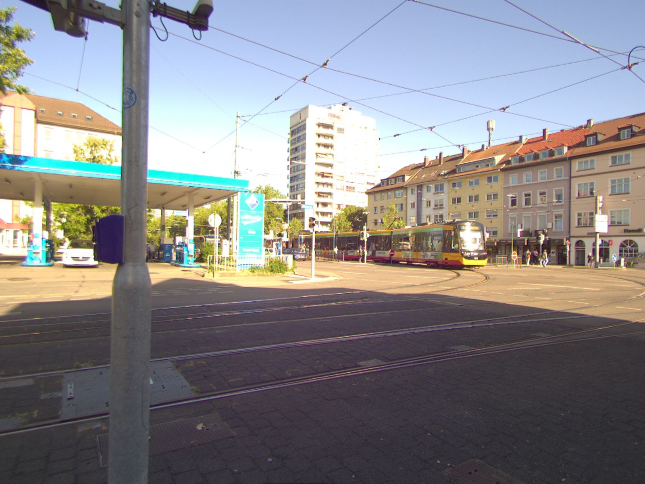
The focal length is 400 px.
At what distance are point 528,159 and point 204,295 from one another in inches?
2428

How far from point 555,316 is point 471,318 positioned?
197cm

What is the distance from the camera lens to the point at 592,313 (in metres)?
8.75

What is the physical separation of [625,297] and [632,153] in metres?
49.6

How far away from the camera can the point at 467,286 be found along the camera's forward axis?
14.1 meters

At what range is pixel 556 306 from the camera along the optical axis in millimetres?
9796

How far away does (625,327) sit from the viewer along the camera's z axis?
7341 mm

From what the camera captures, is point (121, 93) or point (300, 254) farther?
point (300, 254)

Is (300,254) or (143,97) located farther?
(300,254)

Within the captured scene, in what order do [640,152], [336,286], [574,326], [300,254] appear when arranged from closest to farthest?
[574,326]
[336,286]
[300,254]
[640,152]

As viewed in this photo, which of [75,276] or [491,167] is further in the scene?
[491,167]

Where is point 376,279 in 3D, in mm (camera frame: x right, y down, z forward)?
(2273, 1542, 16916)

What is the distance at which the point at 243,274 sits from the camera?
18.0 m

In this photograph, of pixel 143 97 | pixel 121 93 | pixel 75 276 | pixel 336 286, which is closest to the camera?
pixel 121 93

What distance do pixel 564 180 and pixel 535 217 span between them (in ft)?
19.8

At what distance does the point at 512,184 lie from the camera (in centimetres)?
6334

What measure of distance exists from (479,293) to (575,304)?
256 centimetres

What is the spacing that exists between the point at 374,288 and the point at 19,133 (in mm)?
53352

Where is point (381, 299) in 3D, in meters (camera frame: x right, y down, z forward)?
(1.49, 1.41, 10.09)

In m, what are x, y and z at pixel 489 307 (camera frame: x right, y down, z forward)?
(3.83, 1.45, 9.31)

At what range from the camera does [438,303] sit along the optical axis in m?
9.86

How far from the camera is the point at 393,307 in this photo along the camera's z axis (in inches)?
348

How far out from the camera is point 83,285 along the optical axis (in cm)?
1327
